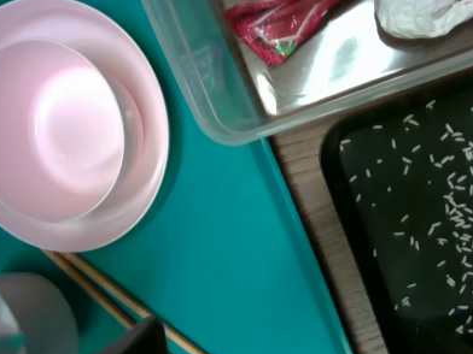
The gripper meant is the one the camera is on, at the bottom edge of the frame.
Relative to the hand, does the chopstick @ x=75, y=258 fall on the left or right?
left

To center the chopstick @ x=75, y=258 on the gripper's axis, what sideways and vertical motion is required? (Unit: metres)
0.176 m to the left and 0.109 m down

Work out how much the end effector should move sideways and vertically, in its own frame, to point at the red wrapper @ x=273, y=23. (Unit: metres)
0.011 m to the left and 0.068 m up

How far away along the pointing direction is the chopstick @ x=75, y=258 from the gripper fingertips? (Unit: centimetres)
~19.7 cm

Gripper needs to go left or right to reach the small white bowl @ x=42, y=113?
left

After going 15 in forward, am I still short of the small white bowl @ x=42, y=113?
no

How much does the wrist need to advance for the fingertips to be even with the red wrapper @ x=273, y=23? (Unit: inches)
~8.1 in

